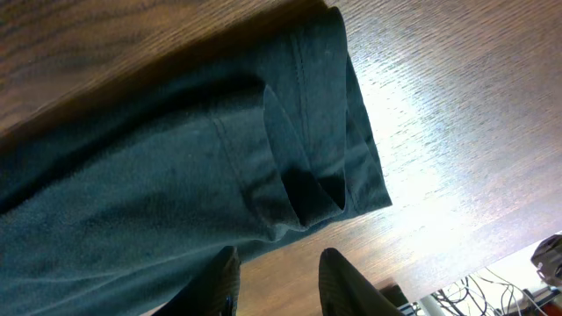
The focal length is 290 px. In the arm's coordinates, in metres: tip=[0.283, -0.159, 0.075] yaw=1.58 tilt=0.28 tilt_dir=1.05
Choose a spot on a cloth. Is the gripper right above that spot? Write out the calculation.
Cloth: pixel (231, 161)
Spot straight below the gripper: (246, 150)
Gap right in the picture ~ -0.008 m
Gap up in the picture ~ -0.007 m
Picture right, in the arm's axes = (cos(yaw), sin(yaw)) = (cos(1.58), sin(1.58)) = (-0.009, 1.000)
Picture up, in the arm's axes = (-sin(yaw), cos(yaw)) = (-1.000, -0.009)
Move = gap right * picture right + gap up * picture up = -0.008 * (-0.009, 1.000) + (-0.007) * (-1.000, -0.009) = (0.007, -0.008) m
New position = tip + move = (0.283, -0.159) + (0.007, -0.008) = (0.290, -0.167) m
Distance to move = sqrt(0.007**2 + (-0.008)**2) = 0.011 m
Lined up (within 0.02 m)? 0.011 < 0.02, so yes
